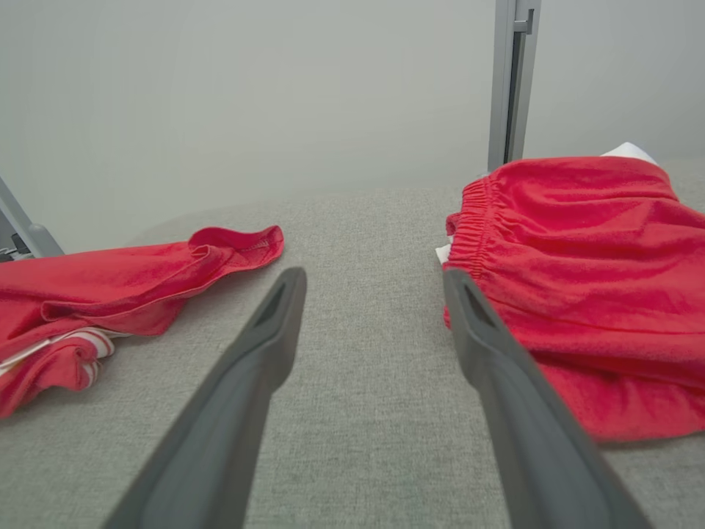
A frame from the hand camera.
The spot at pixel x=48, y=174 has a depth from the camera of 75.4 cm.
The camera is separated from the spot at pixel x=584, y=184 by 19.4 cm.
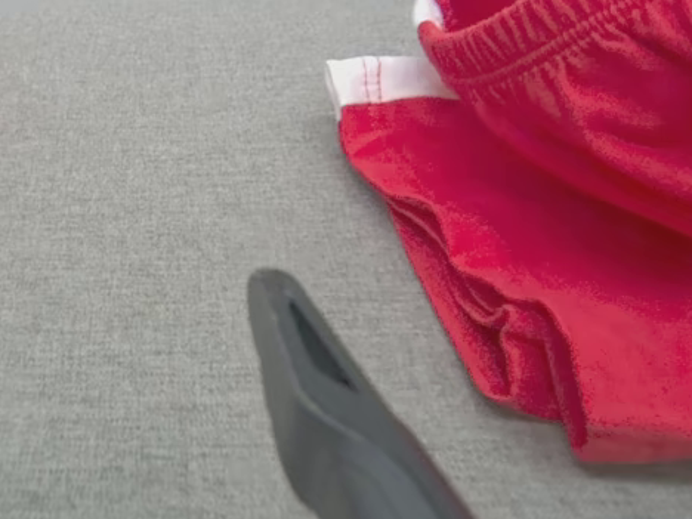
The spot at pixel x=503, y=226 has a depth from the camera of 20.6 cm.
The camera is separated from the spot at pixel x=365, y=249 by 21.5 cm.
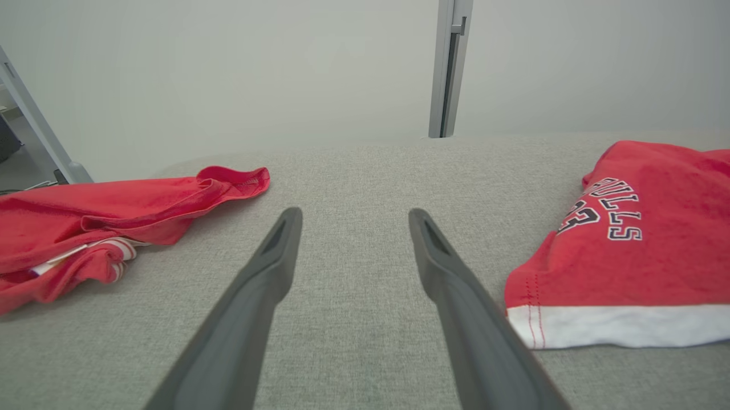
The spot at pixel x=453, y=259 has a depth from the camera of 8.0 cm.
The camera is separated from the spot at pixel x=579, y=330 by 15.3 cm.
